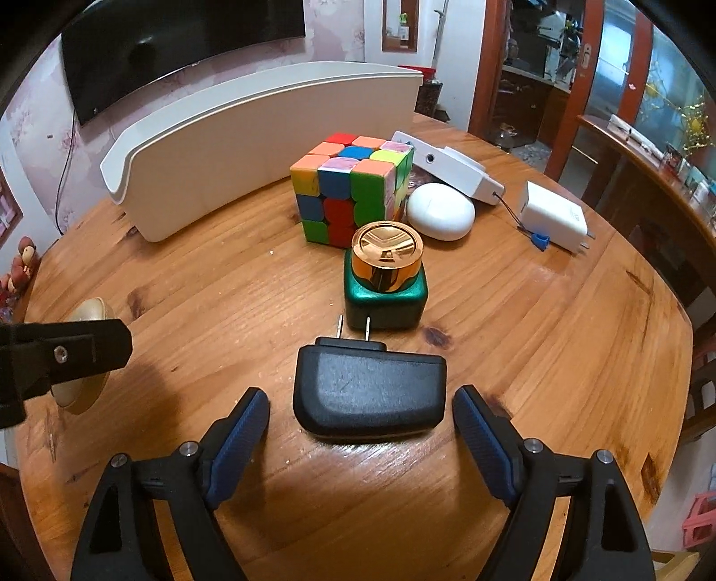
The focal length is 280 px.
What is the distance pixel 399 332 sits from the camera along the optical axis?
124 mm

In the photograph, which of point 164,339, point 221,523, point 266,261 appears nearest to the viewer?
point 221,523

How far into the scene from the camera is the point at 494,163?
228 millimetres

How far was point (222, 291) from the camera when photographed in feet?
0.450

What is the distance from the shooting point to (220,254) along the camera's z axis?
6.02 inches

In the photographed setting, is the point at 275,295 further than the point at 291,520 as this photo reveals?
Yes

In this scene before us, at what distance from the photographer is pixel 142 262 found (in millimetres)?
153

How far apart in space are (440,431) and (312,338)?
6.8 cm

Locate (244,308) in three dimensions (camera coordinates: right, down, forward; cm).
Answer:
(-6.0, -0.4, 13.1)

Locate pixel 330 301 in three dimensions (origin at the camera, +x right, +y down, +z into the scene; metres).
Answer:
(-0.016, -0.007, 0.133)

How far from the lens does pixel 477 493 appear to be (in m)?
0.085

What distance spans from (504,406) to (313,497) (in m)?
0.087

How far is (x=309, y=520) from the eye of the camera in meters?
0.080

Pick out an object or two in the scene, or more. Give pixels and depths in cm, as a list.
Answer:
- round wooden bench (560, 340): 12.1 cm

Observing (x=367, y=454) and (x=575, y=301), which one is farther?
(x=575, y=301)

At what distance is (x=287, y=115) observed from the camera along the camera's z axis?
162 mm

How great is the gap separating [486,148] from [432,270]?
227 millimetres
